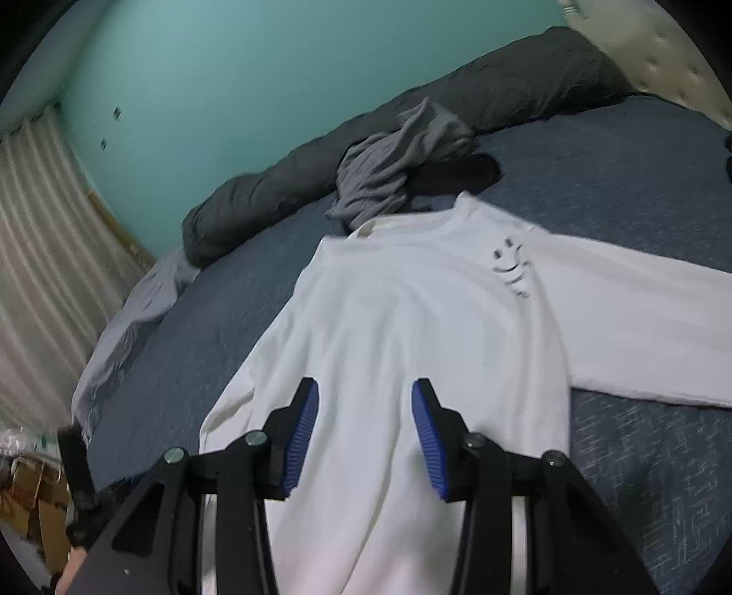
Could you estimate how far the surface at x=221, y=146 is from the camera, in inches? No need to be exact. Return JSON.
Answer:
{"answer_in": 41}
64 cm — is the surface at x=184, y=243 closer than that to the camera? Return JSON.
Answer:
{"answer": false}
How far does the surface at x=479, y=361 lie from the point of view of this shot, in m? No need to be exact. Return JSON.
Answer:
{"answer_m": 0.19}
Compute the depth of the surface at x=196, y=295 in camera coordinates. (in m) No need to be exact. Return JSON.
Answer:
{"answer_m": 0.86}
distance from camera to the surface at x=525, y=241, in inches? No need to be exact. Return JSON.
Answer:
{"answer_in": 9}
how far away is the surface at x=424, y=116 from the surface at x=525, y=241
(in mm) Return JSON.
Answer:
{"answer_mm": 501}
